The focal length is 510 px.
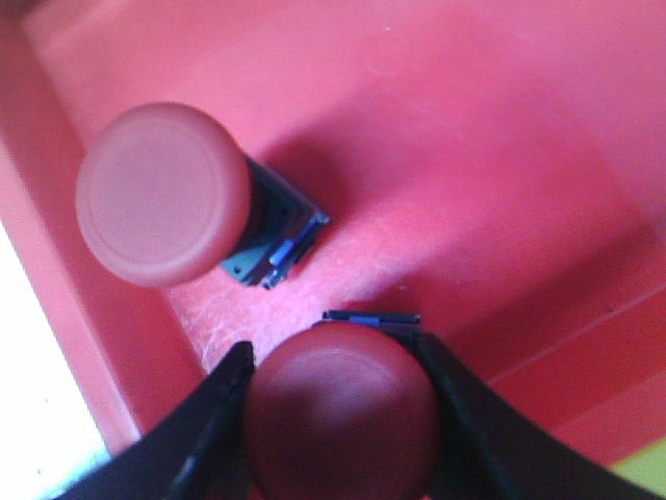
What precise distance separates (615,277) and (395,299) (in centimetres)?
6.5

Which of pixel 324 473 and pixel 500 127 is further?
pixel 500 127

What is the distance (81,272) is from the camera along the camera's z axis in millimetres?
168

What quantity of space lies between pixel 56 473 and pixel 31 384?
3.4 centimetres

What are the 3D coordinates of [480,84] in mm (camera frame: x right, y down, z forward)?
(49, -50, 168)

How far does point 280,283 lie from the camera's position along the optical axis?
17.7 centimetres

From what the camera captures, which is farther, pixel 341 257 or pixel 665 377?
pixel 341 257

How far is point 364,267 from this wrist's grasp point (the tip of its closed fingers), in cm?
6.0

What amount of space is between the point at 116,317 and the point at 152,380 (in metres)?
0.024

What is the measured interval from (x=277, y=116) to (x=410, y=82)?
48 millimetres

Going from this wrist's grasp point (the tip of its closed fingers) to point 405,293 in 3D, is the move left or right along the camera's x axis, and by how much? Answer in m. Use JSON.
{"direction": "right", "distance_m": 0.022}

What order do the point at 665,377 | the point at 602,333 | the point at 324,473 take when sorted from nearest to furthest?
the point at 324,473
the point at 665,377
the point at 602,333

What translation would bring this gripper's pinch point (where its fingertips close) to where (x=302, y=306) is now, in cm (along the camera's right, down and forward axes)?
(-1.2, -0.8, 5.8)

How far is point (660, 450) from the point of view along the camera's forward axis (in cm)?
14.7

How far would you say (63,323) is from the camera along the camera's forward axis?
0.531 feet

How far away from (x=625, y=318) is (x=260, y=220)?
109 millimetres

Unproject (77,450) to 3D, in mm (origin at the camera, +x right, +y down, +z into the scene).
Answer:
(-93, 79, 192)

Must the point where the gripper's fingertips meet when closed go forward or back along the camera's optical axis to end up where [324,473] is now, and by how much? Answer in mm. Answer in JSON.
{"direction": "back", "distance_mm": 30}

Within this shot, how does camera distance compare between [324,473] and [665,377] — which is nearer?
[324,473]

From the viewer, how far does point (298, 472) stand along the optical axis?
8.7 cm

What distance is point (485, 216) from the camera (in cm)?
16.4

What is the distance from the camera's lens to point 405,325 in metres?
0.130

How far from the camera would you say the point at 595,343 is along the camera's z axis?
148mm

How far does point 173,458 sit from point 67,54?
0.187 meters

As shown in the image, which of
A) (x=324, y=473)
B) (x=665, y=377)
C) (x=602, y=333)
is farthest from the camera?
(x=602, y=333)

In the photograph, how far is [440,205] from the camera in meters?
0.168

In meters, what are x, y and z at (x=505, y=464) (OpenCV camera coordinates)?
(0.023, 0.029, 0.067)
